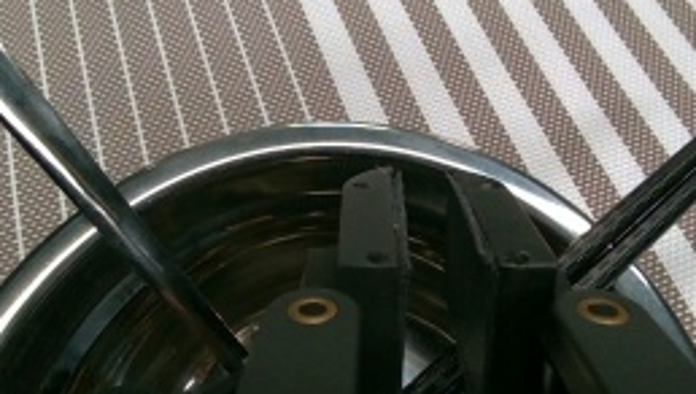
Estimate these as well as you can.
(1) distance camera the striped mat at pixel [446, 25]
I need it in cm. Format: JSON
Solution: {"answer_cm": 20.2}
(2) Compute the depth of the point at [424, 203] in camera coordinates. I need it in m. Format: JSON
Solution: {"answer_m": 0.111}
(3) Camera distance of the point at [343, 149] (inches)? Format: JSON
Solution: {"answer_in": 4.5}
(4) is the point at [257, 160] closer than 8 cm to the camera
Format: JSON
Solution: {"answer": false}
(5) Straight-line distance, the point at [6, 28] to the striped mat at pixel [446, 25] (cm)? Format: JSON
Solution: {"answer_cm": 15.0}
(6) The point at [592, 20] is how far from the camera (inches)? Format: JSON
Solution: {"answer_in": 8.0}
